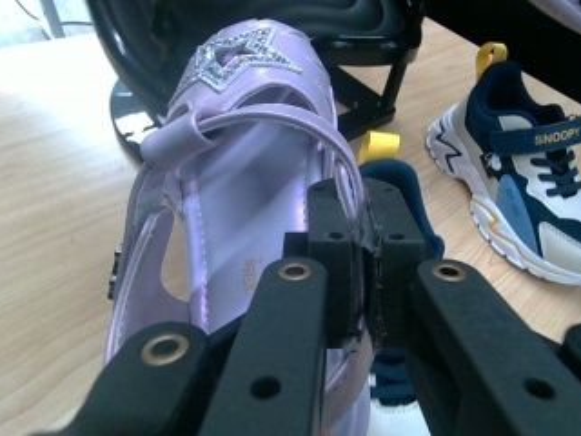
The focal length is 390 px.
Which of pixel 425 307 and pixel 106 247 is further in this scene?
pixel 106 247

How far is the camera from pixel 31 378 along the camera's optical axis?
0.239m

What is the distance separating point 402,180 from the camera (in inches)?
9.23

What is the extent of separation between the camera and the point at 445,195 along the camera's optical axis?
0.371 meters

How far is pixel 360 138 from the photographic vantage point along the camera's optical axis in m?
0.413

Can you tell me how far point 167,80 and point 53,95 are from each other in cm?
23.1

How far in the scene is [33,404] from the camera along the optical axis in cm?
23.1

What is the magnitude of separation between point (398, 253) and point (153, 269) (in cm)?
8.1

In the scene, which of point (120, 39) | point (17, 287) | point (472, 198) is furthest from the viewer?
point (472, 198)

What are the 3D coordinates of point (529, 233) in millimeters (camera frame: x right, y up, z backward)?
(195, -13, -304)

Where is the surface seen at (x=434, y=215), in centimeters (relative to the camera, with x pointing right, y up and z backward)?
(13.3, 0.2, -35.3)

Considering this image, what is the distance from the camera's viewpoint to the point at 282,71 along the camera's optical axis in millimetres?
134

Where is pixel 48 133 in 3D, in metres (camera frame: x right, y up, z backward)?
(-0.218, 0.076, -0.372)

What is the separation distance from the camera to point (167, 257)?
0.299 m

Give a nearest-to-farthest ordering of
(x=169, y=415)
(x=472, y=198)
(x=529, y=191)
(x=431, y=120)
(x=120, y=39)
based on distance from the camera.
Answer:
(x=169, y=415) < (x=120, y=39) < (x=529, y=191) < (x=472, y=198) < (x=431, y=120)

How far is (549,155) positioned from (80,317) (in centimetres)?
36.8

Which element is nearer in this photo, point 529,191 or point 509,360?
point 509,360

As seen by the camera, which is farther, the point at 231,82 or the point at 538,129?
the point at 538,129

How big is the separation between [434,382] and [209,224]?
8.5cm

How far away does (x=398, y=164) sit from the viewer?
0.768ft

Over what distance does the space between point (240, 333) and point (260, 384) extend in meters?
0.010

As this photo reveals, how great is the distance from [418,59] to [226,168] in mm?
504

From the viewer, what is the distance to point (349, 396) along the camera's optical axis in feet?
0.314
